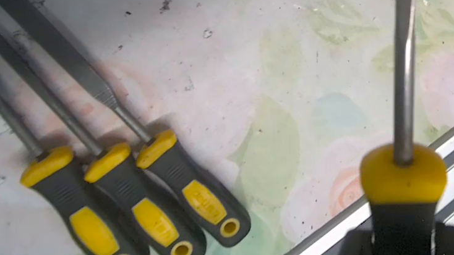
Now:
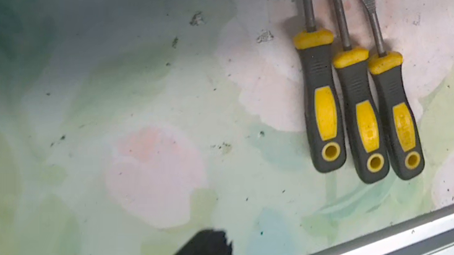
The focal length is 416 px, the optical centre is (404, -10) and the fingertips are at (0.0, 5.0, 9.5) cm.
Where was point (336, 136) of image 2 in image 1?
[119, 249]
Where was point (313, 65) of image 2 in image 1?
[57, 193]
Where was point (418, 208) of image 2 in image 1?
[274, 253]
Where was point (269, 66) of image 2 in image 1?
[15, 208]
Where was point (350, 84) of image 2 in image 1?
[115, 191]
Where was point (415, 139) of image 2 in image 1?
[226, 207]
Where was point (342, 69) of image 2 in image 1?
[97, 181]
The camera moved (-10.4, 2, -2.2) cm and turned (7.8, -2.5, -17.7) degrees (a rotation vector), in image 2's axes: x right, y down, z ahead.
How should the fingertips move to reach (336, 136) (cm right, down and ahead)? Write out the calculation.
Match in image 1: (119, 249)
Lens distortion: small
Without the rotation = (119, 249) rotated by (-7.8, 2.5, 17.7) degrees = (46, 218)
Parallax in x = 46 − 336 = -290 px
Pixels from centre = 46 − 404 = -358 px
Depth = (focal length × move right − pixels from centre × move ahead) ÷ parallax = (416 × (-10.4) − (-358) × (-2.2)) ÷ (-290) = (-4326.4 − 787.6) ÷ (-290) = -5114 ÷ (-290) = 17.6 cm
Right of the camera ≈ -2.9 cm
Down from the camera ≈ 5.8 cm
From the fingertips = (right, down, depth) − fingertips = (-2.9, 5.8, 17.6) − (0.0, 5.0, 9.5) = (-2.9, 0.8, 8.1) cm
Between the fingers? no
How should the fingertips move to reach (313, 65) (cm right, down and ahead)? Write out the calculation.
Match in image 1: (57, 193)
Lens distortion: small
Without the rotation = (57, 193) rotated by (-7.8, 2.5, 17.7) degrees = (13, 139)
Parallax in x = 13 − 313 = -300 px
Pixels from centre = 13 − 404 = -391 px
Depth = (focal length × move right − pixels from centre × move ahead) ÷ parallax = (416 × (-10.4) − (-391) × (-2.2)) ÷ (-300) = (-4326.4 − 860.2) ÷ (-300) = -5186.6 ÷ (-300) = 17.3 cm
Right of the camera ≈ -3.8 cm
Down from the camera ≈ 2.9 cm
From the fingertips = (right, down, depth) − fingertips = (-3.8, 2.9, 17.3) − (0.0, 5.0, 9.5) = (-3.8, -2.1, 7.8) cm
Between the fingers? no
